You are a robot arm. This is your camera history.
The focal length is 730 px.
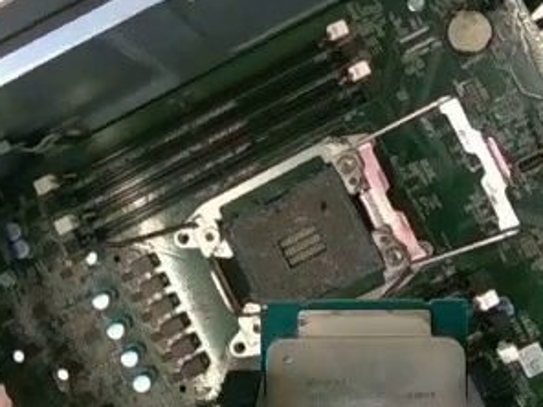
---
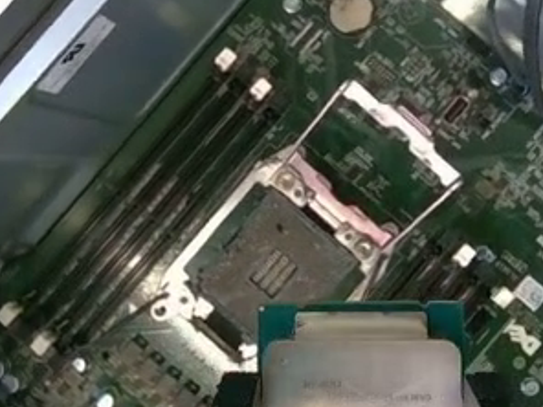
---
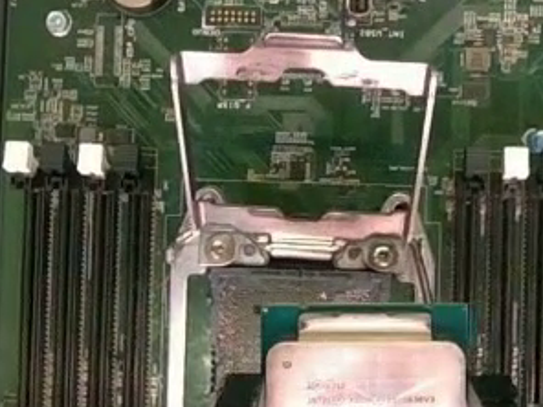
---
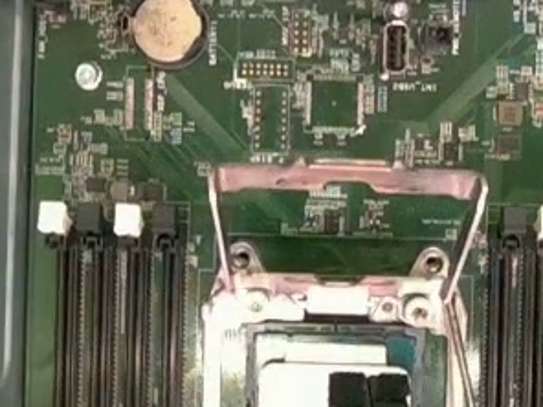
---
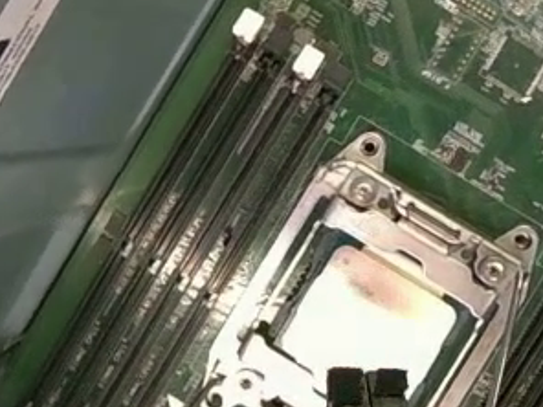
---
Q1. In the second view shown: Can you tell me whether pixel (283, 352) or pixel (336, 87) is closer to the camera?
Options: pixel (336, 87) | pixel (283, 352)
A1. pixel (283, 352)

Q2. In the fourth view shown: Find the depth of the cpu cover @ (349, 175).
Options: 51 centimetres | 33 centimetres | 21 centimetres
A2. 21 centimetres

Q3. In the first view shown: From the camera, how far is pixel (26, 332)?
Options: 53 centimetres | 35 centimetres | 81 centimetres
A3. 35 centimetres

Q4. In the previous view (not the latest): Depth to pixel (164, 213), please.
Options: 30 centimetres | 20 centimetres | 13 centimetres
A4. 20 centimetres

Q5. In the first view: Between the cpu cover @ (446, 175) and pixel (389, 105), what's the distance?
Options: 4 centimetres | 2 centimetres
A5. 4 centimetres

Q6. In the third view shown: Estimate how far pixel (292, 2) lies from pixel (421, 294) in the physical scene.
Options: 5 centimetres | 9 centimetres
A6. 9 centimetres

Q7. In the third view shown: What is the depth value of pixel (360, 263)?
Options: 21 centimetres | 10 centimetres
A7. 21 centimetres

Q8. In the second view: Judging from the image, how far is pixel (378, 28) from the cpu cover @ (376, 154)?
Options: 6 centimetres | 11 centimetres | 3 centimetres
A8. 6 centimetres

